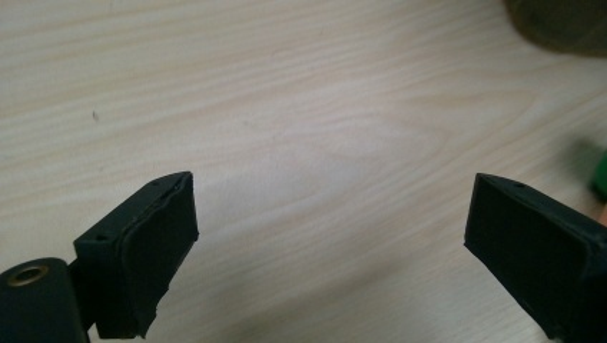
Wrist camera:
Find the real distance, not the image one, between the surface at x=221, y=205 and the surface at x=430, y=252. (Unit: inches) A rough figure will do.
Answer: Somewhere around 3 inches.
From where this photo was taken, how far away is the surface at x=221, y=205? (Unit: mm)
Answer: Looks like 129 millimeters.
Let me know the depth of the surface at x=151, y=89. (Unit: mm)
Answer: Close to 153 millimeters.
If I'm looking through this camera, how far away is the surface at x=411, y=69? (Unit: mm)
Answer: Its depth is about 166 millimeters.
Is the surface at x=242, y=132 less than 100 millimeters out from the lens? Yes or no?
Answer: No.
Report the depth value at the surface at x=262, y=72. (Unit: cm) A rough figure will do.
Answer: I'd say 16 centimeters.
